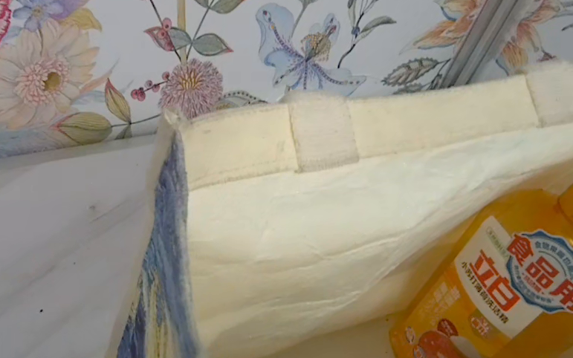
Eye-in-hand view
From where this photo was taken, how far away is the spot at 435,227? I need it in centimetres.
32.9 centimetres or so.
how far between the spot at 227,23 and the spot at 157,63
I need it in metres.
Just about 0.093 metres.
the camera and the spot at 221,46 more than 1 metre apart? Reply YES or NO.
NO.
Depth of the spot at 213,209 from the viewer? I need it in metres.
0.215 metres.
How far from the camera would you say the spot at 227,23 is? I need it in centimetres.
59.5 centimetres.
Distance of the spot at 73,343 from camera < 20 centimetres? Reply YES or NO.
NO.
